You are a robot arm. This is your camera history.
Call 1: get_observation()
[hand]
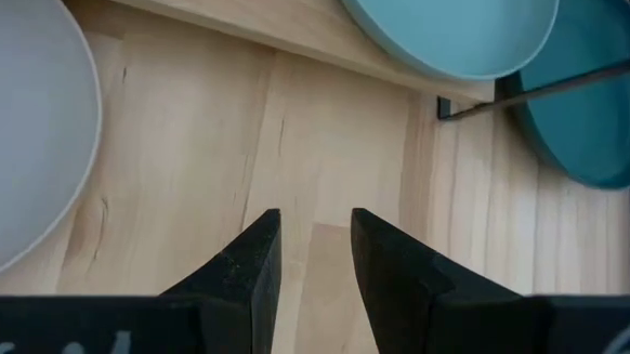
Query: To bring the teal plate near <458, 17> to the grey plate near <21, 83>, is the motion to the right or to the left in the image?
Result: Left.
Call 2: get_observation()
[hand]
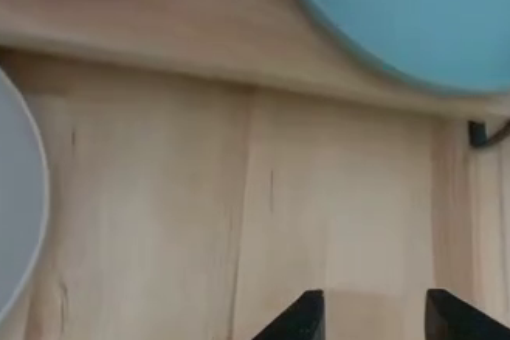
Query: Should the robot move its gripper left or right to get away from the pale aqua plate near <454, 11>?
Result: Left.
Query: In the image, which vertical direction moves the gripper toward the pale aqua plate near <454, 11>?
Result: Up.
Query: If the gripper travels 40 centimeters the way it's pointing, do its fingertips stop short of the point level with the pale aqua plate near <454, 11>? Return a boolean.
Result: False
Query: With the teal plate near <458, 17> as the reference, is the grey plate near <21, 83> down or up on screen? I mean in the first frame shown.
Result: Down.
